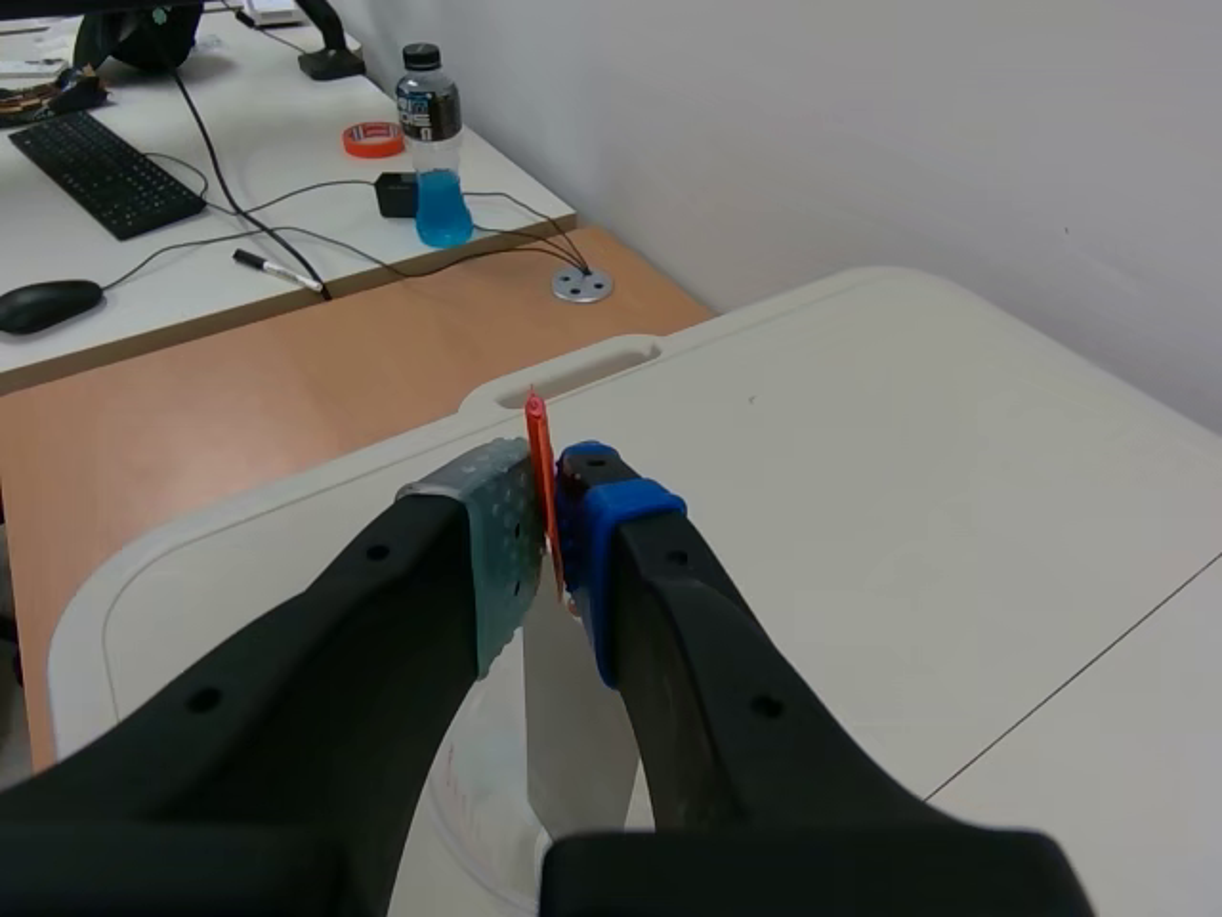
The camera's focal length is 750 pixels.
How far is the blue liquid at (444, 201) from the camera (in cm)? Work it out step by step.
True size ≈ 9.2 cm
Edge pixels: (444, 170), (444, 247)
Apparent size = 247 − 170 = 77 px
Distance = focal length × true size ÷ apparent size = 750 × 9.2 ÷ 77 = 89.6 cm
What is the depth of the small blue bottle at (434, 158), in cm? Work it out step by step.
True size ≈ 22.5 cm
Edge pixels: (422, 45), (444, 246)
Apparent size = √((444 − 422)² + (246 − 45)²) = 202 px
Distance = focal length × true size ÷ apparent size = 750 × 22.5 ÷ 202 = 83.5 cm
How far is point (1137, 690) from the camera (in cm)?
30.0
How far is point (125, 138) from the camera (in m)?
1.12
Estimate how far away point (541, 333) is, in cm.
82.8
